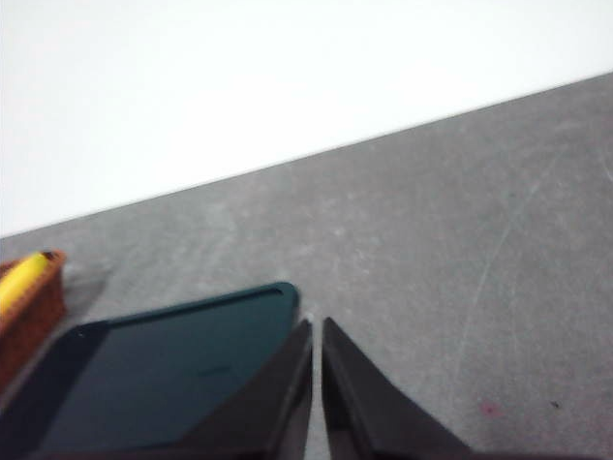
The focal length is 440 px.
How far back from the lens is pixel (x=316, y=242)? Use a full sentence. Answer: Looking through the camera, pixel (x=316, y=242) is about 0.493 m away.
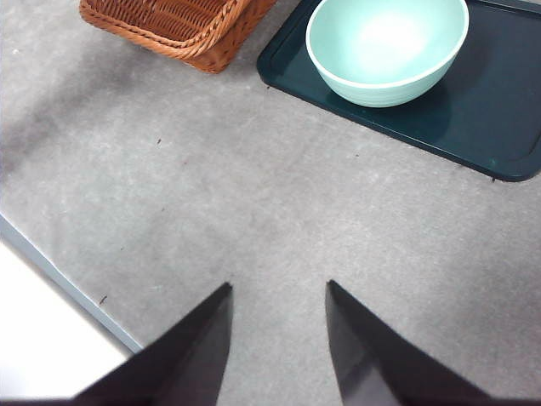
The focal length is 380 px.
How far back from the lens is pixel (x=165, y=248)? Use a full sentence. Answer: Looking through the camera, pixel (x=165, y=248) is about 0.337 m away.
